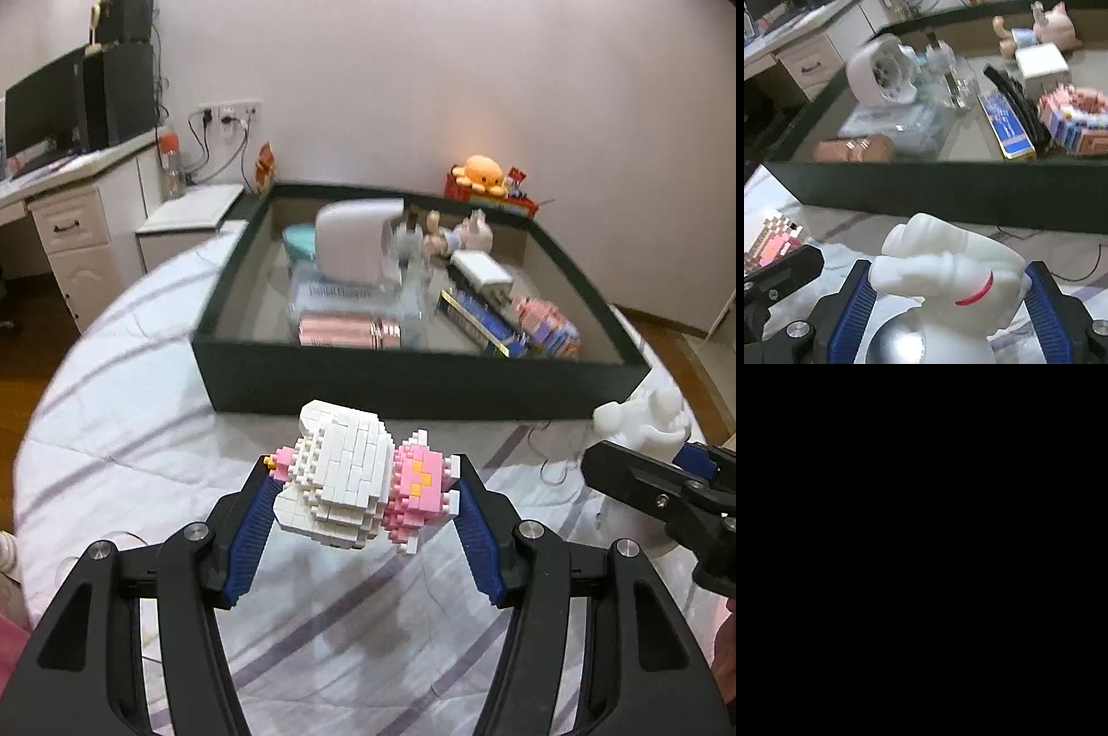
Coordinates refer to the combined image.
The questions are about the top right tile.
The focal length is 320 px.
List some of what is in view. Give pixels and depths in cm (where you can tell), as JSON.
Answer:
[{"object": "white cube", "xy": [1041, 63], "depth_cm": 23.4}, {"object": "box", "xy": [979, 192], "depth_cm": 16.2}, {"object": "thin cable", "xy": [1098, 258]}, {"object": "doll", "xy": [1036, 29], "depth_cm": 26.5}, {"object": "pink brick model", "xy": [1082, 124], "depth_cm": 16.6}, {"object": "silver helmet", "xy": [940, 330], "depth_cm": 8.3}]

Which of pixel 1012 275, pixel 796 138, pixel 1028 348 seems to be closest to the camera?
pixel 1012 275

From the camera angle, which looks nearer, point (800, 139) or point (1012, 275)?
point (1012, 275)

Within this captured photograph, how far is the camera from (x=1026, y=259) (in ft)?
0.53

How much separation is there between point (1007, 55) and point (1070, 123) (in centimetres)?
14.6

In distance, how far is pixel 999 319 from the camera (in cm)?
9.1

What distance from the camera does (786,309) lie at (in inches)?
7.91

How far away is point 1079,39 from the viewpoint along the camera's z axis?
269 mm

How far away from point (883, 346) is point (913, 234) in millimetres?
35

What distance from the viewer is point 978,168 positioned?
0.487 ft

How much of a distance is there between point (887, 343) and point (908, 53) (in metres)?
0.22

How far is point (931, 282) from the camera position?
0.09 m

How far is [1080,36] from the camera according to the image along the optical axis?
266 millimetres

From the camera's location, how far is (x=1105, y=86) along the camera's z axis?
223 mm

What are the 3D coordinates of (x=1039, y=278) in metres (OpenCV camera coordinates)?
(0.038, 0.033, 0.100)

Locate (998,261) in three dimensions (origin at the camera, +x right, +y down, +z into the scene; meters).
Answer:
(0.022, 0.025, 0.095)

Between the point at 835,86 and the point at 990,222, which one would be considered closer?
the point at 990,222

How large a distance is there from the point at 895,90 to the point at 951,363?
0.20 m
